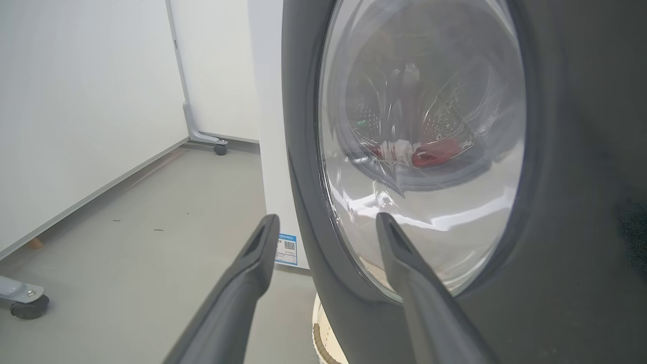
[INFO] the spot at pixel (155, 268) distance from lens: 482 mm.
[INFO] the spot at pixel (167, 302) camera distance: 444 mm.
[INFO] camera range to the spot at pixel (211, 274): 507 mm.
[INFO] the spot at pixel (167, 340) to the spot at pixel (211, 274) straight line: 135 mm.
